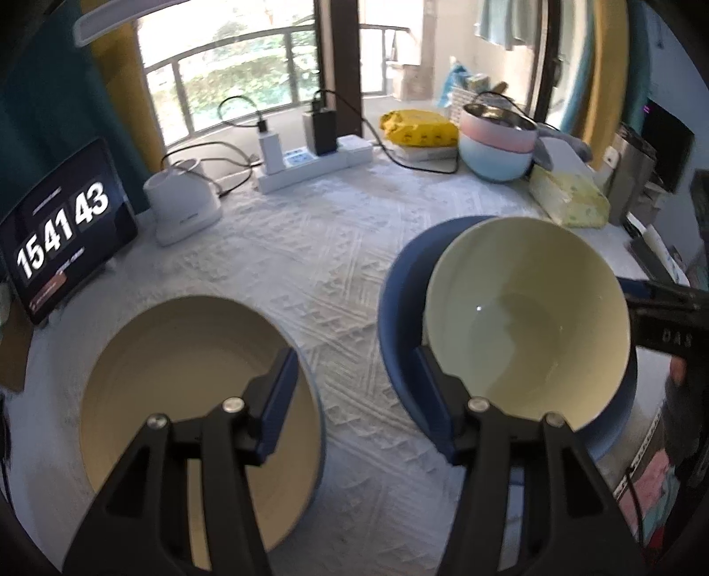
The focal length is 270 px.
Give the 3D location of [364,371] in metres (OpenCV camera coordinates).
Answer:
(0.008, 0.062, 0.189)

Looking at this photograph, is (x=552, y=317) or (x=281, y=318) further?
(x=281, y=318)

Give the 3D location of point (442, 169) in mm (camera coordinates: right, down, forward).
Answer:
(139, -182, 379)

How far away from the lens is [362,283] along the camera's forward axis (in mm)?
242

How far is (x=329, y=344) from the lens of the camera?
0.204 m

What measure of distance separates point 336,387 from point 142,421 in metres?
0.160

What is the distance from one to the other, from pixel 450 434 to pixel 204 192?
15.08 inches

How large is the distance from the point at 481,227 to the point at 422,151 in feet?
1.017

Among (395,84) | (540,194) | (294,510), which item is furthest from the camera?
(395,84)

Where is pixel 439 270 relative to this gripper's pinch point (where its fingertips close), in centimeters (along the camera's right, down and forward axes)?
(4.4, -4.3, 0.2)

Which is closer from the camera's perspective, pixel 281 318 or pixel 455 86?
pixel 281 318

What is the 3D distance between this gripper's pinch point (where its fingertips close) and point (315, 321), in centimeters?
9.3

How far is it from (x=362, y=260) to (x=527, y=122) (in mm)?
343

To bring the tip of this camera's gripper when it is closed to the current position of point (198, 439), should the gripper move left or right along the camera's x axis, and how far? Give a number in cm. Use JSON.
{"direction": "left", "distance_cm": 4.6}

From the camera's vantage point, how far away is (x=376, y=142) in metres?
0.434

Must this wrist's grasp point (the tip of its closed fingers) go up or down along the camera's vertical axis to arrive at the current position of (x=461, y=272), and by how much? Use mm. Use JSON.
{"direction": "up", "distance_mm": 43}

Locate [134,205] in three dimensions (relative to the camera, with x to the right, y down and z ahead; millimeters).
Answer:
(-349, -129, 316)

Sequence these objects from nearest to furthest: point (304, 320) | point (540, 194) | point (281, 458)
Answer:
1. point (281, 458)
2. point (304, 320)
3. point (540, 194)

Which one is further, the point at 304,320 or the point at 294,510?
the point at 304,320

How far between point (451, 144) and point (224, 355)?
440mm

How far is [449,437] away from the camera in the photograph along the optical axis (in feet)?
0.224

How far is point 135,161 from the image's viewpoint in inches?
10.65

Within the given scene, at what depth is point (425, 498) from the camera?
0.420ft

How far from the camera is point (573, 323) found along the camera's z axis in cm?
12.4

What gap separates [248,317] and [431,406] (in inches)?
5.41

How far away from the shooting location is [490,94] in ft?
1.142

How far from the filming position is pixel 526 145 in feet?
0.906
